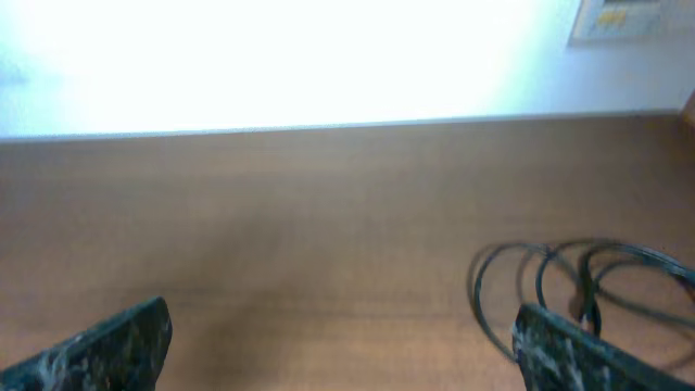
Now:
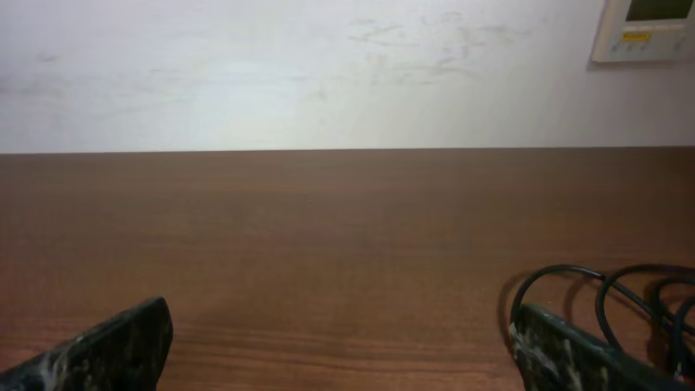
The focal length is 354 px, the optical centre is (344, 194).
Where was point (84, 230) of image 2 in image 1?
[127, 217]
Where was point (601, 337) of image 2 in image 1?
[537, 298]
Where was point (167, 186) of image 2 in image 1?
[187, 168]
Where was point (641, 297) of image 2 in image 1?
[575, 265]
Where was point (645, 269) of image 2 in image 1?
[583, 241]
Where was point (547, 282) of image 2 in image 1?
[506, 255]
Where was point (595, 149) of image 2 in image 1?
[570, 117]
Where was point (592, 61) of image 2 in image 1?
[572, 38]
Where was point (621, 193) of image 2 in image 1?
[582, 166]
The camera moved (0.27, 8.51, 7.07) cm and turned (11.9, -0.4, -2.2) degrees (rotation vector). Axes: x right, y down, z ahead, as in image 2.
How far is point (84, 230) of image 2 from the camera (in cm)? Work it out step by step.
Match in image 1: (127, 217)
Lens distortion: small
Corrected for the turn = (127, 217) rotated by (-11.9, 0.4, 2.2) degrees = (121, 284)
Parallax in y = 284 - 230 = 54 px
Pixels from centre = 284 - 194 = 90 px
Depth = (focal length * move down - pixels from centre * move ahead) / parallax = (354 * 8.51 - 90 * 7.07) / 54 = (3012.54 - 636.3) / 54 = 2376.24 / 54 = 44.0 cm
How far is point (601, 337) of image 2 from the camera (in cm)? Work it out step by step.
Match in image 1: (537, 298)
Lens distortion: small
Corrected for the turn = (537, 298) rotated by (-11.9, 0.4, 2.2) degrees = (552, 393)
Parallax in y = 393 - 337 = 56 px
Pixels from centre = 393 - 194 = 199 px
Depth = (focal length * move down - pixels from centre * move ahead) / parallax = (354 * 8.51 - 199 * 7.07) / 56 = (3012.54 - 1406.93) / 56 = 1605.61 / 56 = 28.7 cm
